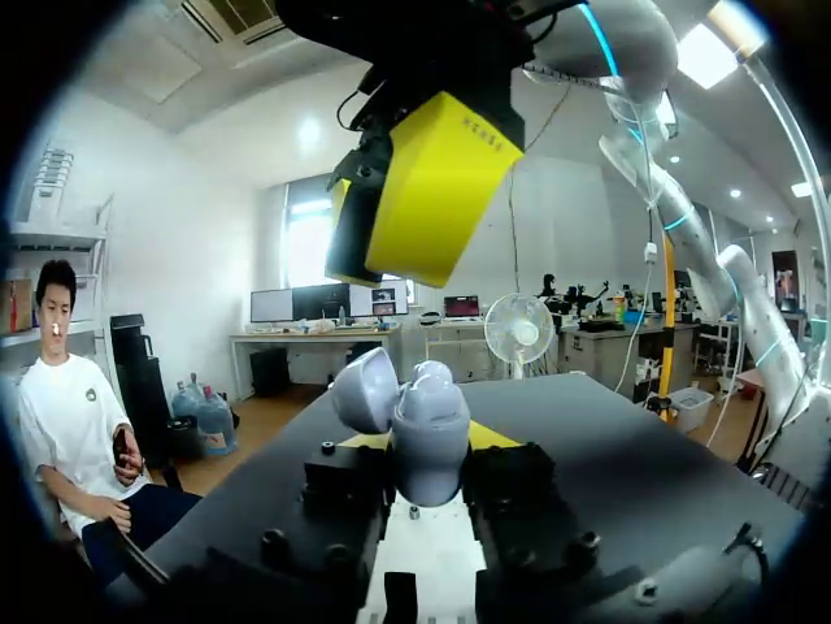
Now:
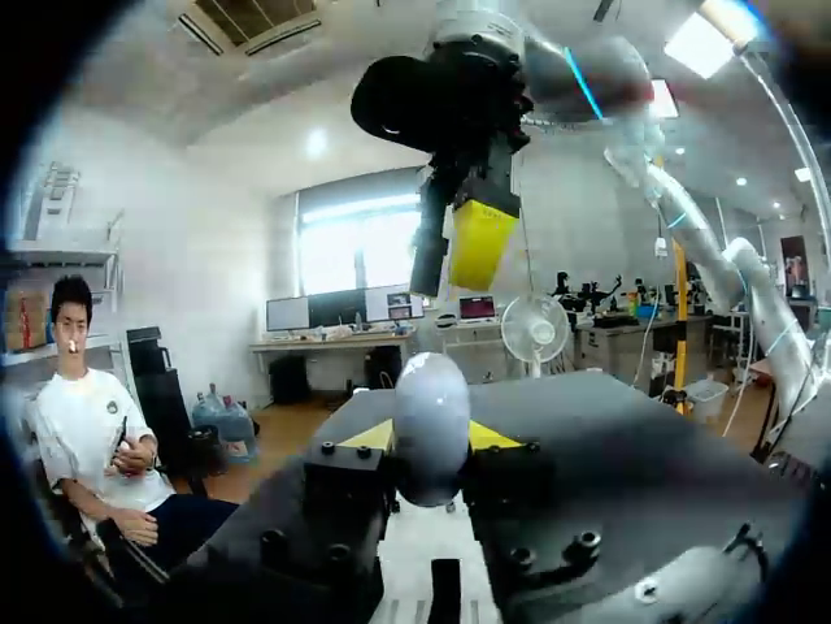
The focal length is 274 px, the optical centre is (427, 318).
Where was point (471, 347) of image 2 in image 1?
[455, 346]
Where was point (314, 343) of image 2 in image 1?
[297, 336]
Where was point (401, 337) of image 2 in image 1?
[384, 333]
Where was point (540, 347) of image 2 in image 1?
[523, 348]
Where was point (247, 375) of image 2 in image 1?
[228, 366]
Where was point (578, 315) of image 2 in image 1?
[563, 318]
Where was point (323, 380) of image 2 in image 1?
[305, 373]
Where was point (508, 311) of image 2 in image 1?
[492, 311]
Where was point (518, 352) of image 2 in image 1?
[501, 353]
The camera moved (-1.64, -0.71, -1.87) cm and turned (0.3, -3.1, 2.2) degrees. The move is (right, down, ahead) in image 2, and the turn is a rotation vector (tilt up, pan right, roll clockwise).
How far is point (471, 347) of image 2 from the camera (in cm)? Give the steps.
In image 1: (455, 346)
Lens distortion: small
Without the rotation = (455, 346) rotated by (-0.3, 3.1, -2.2) degrees = (471, 346)
Disparity in y = 346 - 347 = -1 px, too small to triangulate
Estimated depth ≈ 247.8 cm
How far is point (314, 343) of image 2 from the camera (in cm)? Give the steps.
In image 1: (297, 336)
Lens distortion: too large to triangulate
Estimated depth ≈ 216.6 cm
